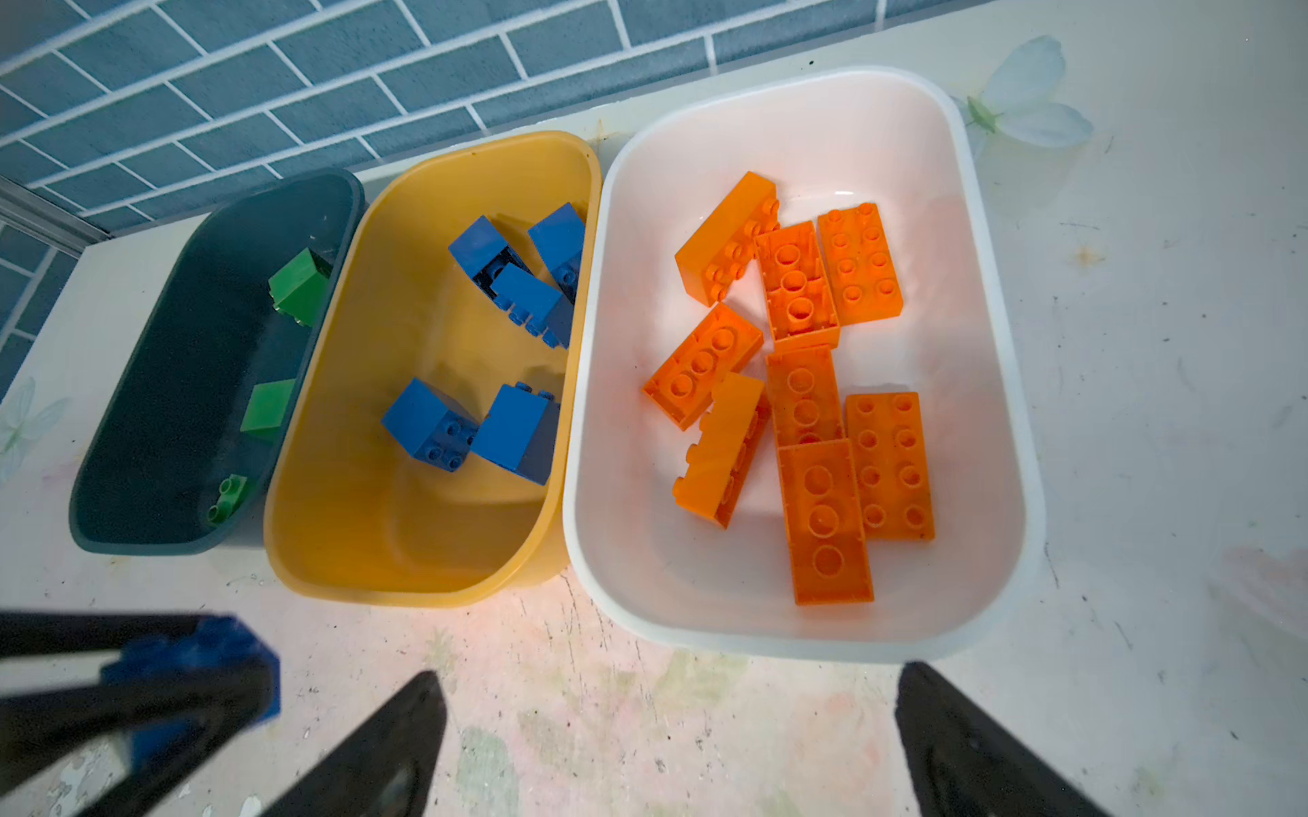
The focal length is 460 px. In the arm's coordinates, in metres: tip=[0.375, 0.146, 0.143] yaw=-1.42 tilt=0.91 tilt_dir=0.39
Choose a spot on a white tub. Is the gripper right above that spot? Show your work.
White tub: pixel (707, 638)
Going straight down, the gripper lands at: (745, 659)
Error right in the picture ≈ -0.003 m
Error up in the picture ≈ 0.009 m
Picture right, in the arm's axes = (cos(yaw), sin(yaw)) = (cos(-1.42), sin(-1.42)) = (0.150, -0.989)
Picture up, in the arm's axes = (-sin(yaw), cos(yaw)) = (0.989, 0.150)
Move = error right · picture right + error up · picture up = -0.003 · (0.150, -0.989) + 0.009 · (0.989, 0.150) = (0.008, 0.004) m
New position = tip + move = (0.375, 0.146) + (0.008, 0.004) = (0.383, 0.150) m
Distance to move = √(0.008² + 0.004²) = 0.009 m
Lined up (within 0.02 m)? 0.009 < 0.02, so yes
